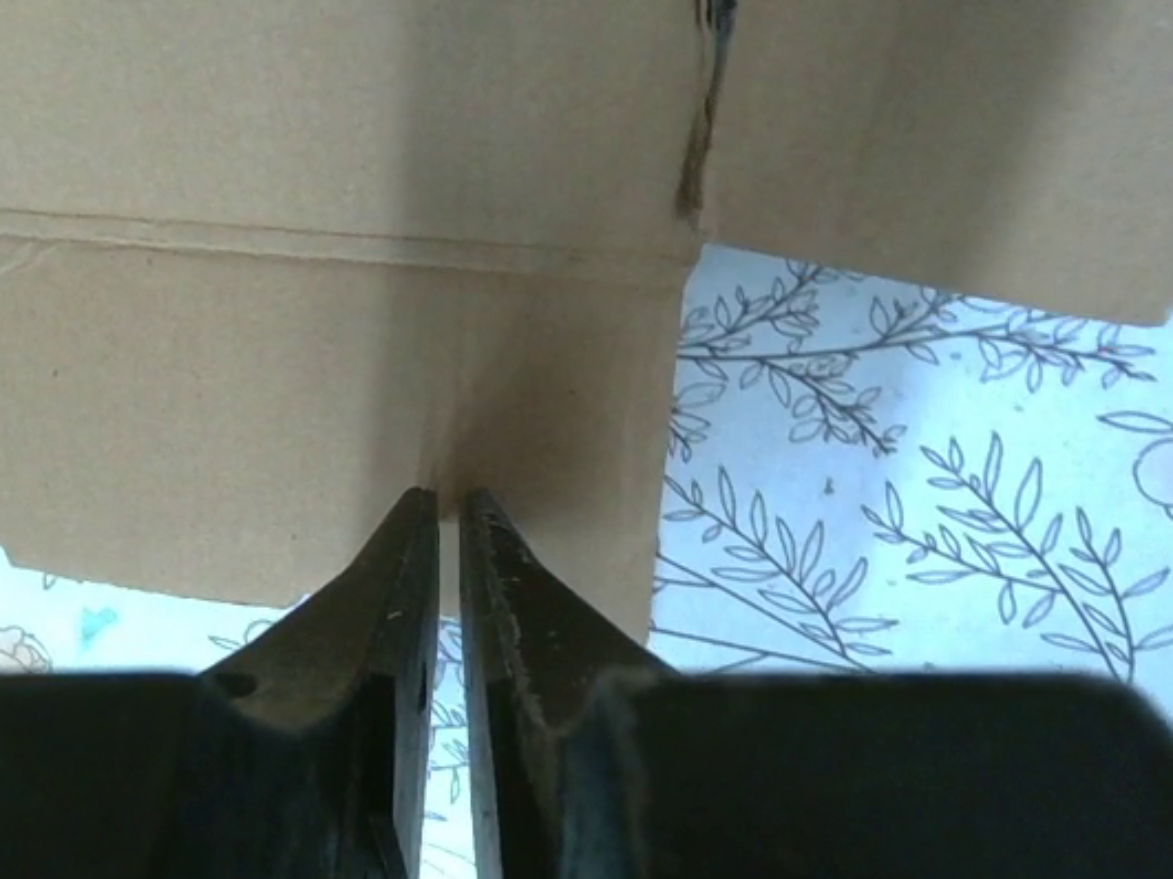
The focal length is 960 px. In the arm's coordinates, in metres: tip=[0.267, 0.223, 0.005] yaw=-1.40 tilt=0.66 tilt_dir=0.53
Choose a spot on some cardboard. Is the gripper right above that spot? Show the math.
Cardboard: at (193, 144)
Spot straight below the gripper: (455, 500)
Error right in the image ≈ -0.039 m
Error up in the image ≈ 0.055 m
Image right, in the arm's axes = (cos(yaw), sin(yaw)) = (cos(-1.40), sin(-1.40)) = (0.170, -0.985)
Image up, in the arm's axes = (-sin(yaw), cos(yaw)) = (0.985, 0.170)
Move = error right * image right + error up * image up = -0.039 * (0.170, -0.985) + 0.055 * (0.985, 0.170) = (0.048, 0.048) m
Goal = tip + move = (0.267, 0.223) + (0.048, 0.048) = (0.315, 0.271) m
Distance to move = sqrt(0.048^2 + 0.048^2) = 0.068 m
Lined up (within 0.02 m)? 0.068 >= 0.02, so no
